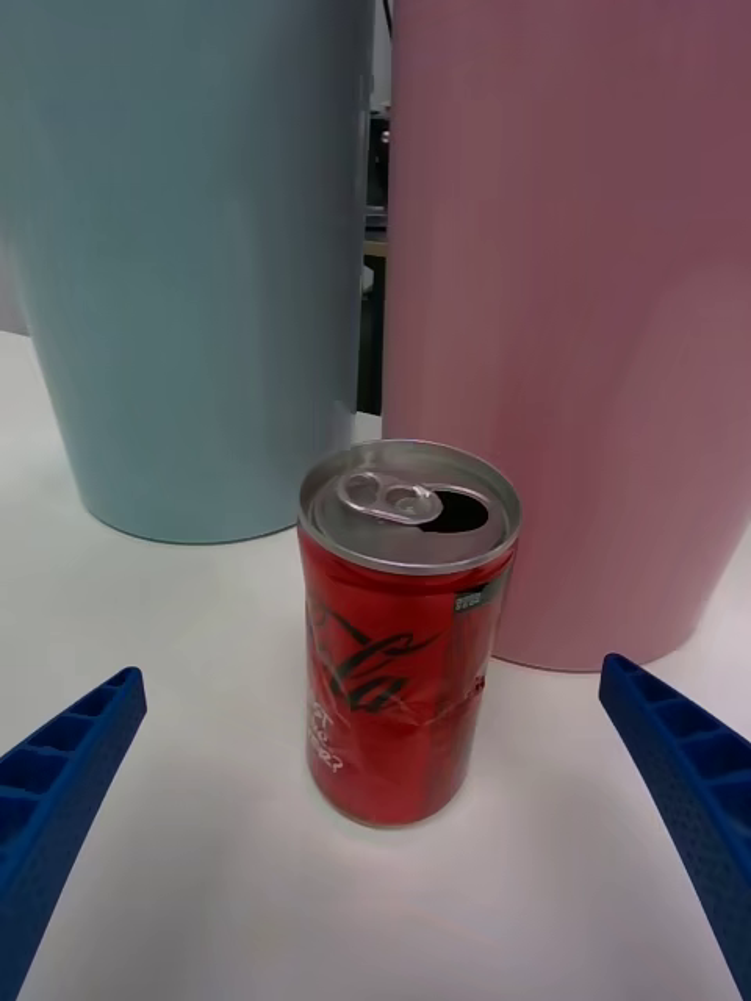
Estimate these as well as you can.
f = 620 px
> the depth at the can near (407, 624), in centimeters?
The estimated depth of the can near (407, 624) from the camera is 13 centimeters.
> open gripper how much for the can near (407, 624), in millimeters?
Edge to edge, the can near (407, 624) spans 46 millimeters.
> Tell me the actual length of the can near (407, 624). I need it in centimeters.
From one end to the other, the can near (407, 624) is roughly 11 centimeters.
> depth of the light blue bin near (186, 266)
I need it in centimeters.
The light blue bin near (186, 266) sits 21 centimeters from the camera.
